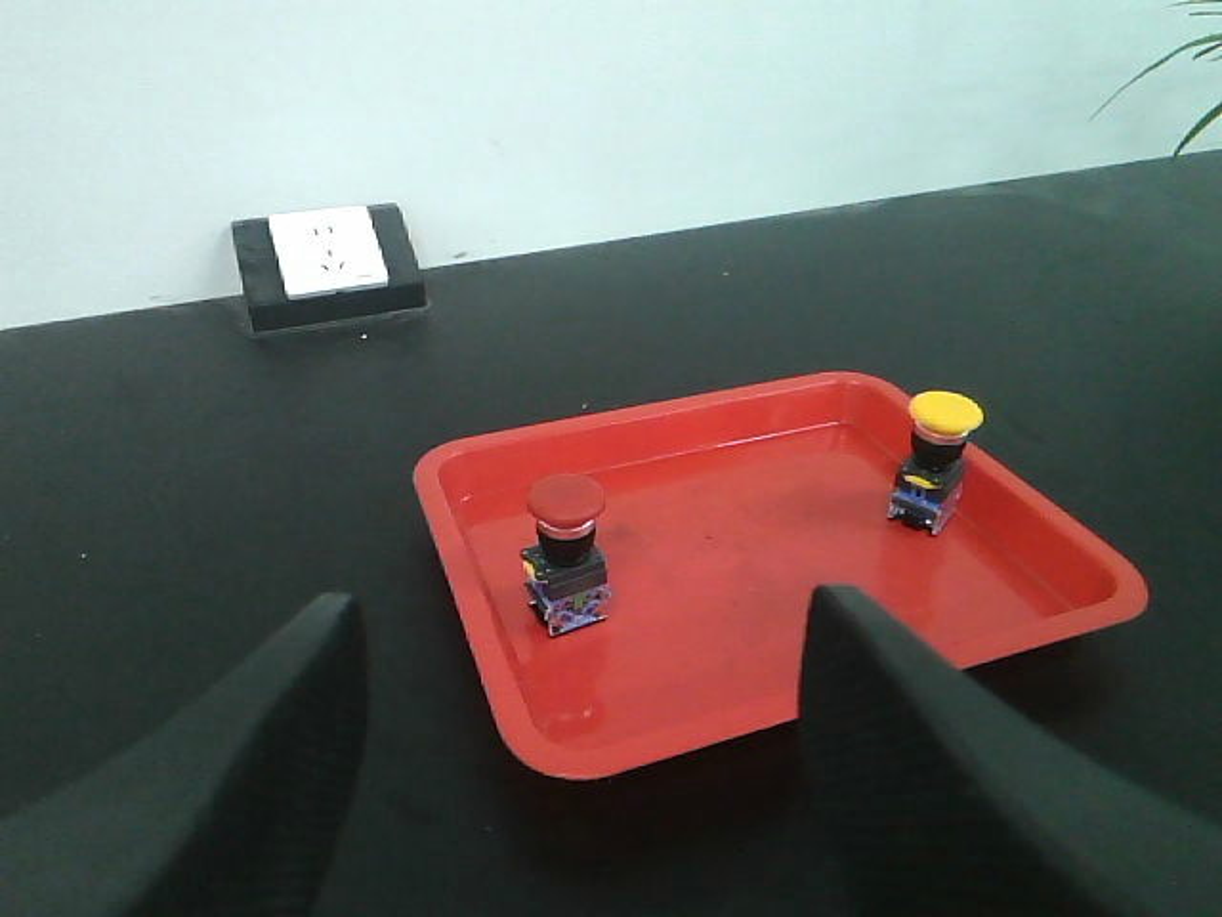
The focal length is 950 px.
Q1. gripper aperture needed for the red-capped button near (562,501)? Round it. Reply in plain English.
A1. The red-capped button near (562,501): about 0.04 m.

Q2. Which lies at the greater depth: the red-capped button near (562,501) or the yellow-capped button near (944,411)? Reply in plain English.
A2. It would be the yellow-capped button.

